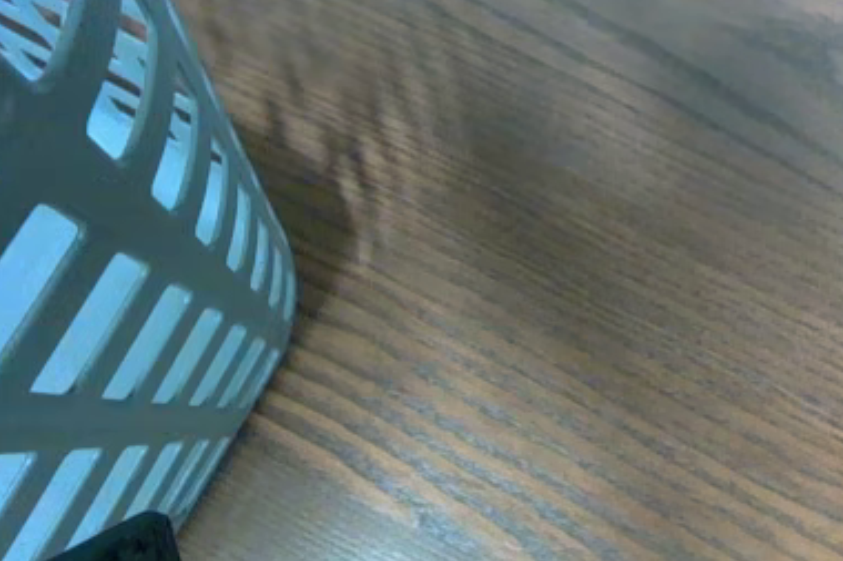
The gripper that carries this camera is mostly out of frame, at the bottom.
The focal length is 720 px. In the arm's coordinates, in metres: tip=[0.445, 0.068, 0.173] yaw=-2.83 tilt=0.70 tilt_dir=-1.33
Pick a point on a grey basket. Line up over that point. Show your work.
Grey basket: at (52, 273)
Where the gripper would land: (490, 508)
Offset right in the image ≈ -0.065 m
Offset up in the image ≈ 0.037 m
Image right, in the arm's axes = (cos(yaw), sin(yaw)) = (cos(-2.83), sin(-2.83)) = (-0.952, -0.307)
Image up, in the arm's axes = (-sin(yaw), cos(yaw)) = (0.307, -0.952)
Move = offset right * image right + offset up * image up = -0.065 * (-0.952, -0.307) + 0.037 * (0.307, -0.952) = (0.073, -0.015) m
Target = tip + move = (0.445, 0.068) + (0.073, -0.015) = (0.518, 0.053) m
Distance to move = sqrt(0.073^2 + (-0.015)^2) = 0.075 m
Already lined up (within 0.02 m)? 0.075 >= 0.02, so no
